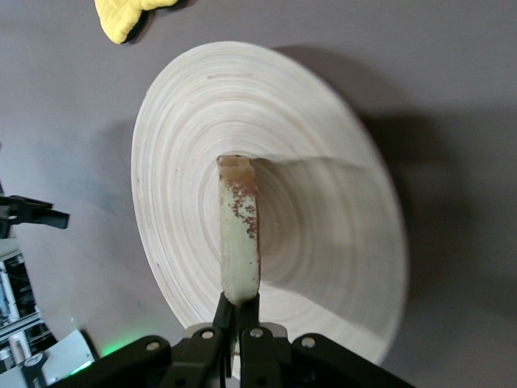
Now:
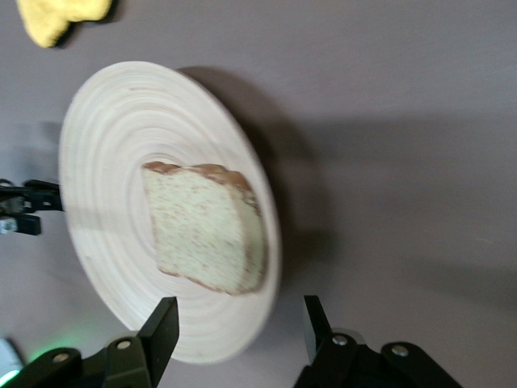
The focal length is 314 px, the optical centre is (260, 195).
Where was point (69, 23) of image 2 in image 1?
[141, 12]
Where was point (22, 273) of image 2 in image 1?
[94, 271]
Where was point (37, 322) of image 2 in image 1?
[107, 319]
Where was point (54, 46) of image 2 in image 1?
[126, 41]
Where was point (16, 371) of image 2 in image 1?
[91, 361]
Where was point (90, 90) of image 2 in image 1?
[164, 82]
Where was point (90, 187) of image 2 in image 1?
[160, 190]
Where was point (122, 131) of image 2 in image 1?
[197, 127]
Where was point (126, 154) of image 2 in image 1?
[200, 153]
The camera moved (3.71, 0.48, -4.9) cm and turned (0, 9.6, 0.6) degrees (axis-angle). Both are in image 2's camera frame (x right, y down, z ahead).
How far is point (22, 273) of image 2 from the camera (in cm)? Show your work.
In image 1: (94, 271)
Lens distortion: small
Corrected for the turn = (94, 271) rotated by (0, -9.6, -0.6) degrees = (20, 282)
Parallax in y = 282 - 273 = 9 px, too small to triangulate
Estimated depth: about 64.8 cm
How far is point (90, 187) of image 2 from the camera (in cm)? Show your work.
In image 1: (160, 190)
Lens distortion: small
Corrected for the turn = (160, 190) rotated by (0, -9.6, -0.6) degrees = (98, 191)
Parallax in x = 98 - 90 = 8 px, too small to triangulate
Estimated depth: about 36.8 cm
